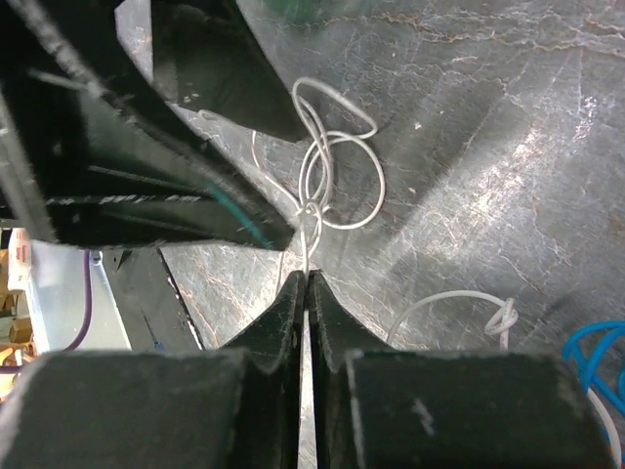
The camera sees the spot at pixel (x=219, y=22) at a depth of 15.3 cm.
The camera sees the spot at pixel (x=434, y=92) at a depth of 14.9 cm.
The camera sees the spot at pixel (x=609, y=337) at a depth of 10.8 cm.
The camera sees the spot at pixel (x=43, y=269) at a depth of 68.0 cm.
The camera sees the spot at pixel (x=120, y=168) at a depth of 12.1 cm.
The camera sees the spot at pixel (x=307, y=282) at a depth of 13.2 cm.
